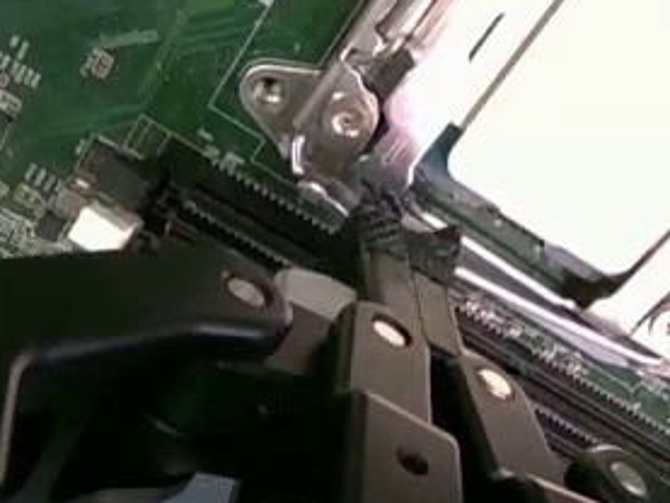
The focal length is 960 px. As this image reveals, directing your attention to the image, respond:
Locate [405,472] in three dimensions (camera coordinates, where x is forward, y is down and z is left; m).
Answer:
(0.089, 0.021, -0.007)

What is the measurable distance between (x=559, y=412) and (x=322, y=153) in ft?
0.231

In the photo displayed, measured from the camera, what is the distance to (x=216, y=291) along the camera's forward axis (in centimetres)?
10.9

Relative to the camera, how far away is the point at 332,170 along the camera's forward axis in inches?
6.28

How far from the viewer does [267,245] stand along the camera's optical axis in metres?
0.168

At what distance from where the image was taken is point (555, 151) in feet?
0.503

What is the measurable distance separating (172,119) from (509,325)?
0.071 m

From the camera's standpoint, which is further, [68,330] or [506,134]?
[506,134]

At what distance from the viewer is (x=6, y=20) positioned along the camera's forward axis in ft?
0.507

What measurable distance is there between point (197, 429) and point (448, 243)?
0.214 ft

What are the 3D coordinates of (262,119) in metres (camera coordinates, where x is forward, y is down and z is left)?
(0.159, -0.021, 0.012)

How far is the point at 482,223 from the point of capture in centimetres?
16.5

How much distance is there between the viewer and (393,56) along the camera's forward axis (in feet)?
0.490

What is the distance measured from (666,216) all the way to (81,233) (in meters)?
0.095

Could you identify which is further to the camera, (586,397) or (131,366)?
(586,397)

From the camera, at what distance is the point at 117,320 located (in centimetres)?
9.6

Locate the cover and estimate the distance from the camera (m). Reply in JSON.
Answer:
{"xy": [639, 83], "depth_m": 0.148}

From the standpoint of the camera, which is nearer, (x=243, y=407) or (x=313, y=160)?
(x=243, y=407)
